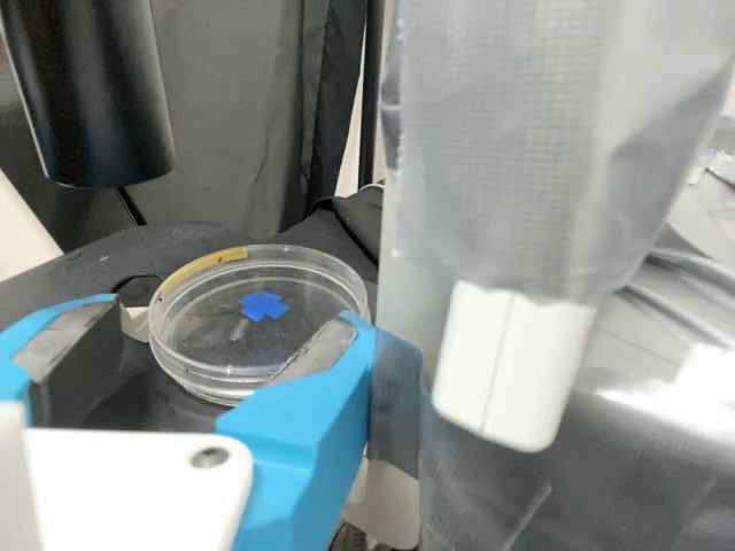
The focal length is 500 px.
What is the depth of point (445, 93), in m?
0.08
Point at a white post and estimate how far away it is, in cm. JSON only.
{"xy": [510, 366], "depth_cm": 7.8}
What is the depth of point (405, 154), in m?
0.09
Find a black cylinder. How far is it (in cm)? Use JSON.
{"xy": [91, 103], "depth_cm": 16.3}
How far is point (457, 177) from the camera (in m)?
0.08
